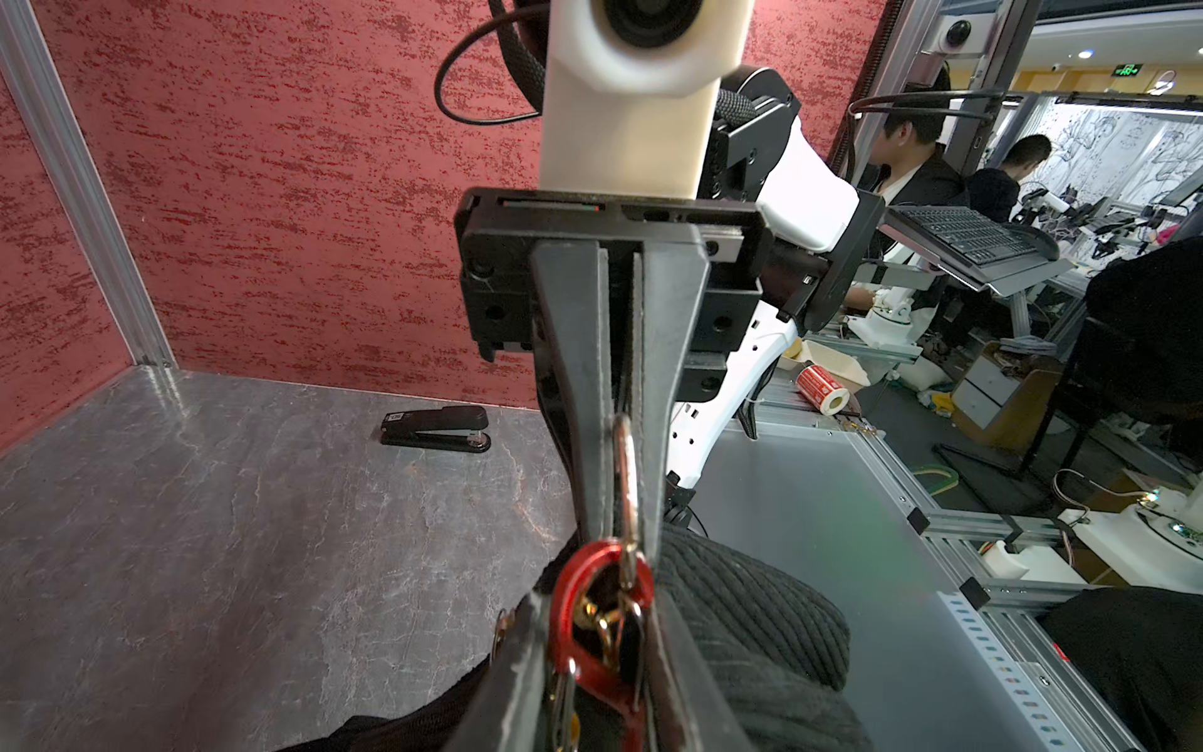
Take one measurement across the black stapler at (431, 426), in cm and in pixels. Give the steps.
True size ≈ 13.9 cm
Edge pixels: (381, 424), (482, 429)
Size in pixels = √((482 − 381)² + (429 − 424)²) = 101 px
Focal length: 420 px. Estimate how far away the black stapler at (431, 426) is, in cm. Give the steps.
Distance from the camera = focal length × true size ÷ size in pixels = 420 × 13.9 ÷ 101 = 57.8 cm
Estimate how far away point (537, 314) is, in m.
0.121
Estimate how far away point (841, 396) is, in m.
0.865
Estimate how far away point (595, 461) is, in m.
0.100
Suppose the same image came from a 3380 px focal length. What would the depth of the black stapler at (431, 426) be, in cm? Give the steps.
Distance from the camera = focal length × true size ÷ size in pixels = 3380 × 13.9 ÷ 101 = 465.2 cm
